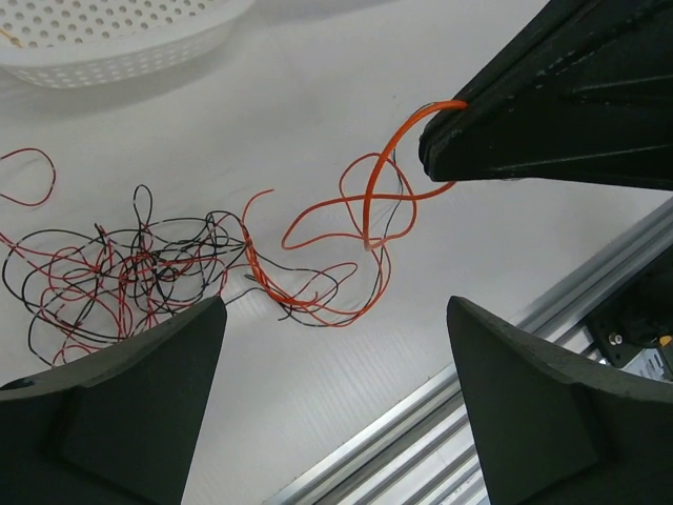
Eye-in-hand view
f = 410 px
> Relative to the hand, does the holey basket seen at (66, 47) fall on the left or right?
Left
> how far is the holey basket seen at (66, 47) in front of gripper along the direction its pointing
18.1 cm
